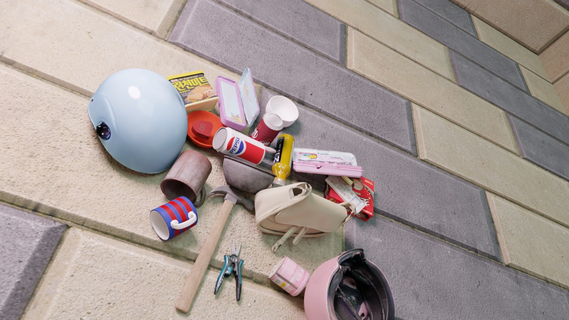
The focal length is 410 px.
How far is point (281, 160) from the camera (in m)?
1.15
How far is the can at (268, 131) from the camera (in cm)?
116.9
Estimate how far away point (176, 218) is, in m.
0.86
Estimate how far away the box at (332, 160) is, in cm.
121.1
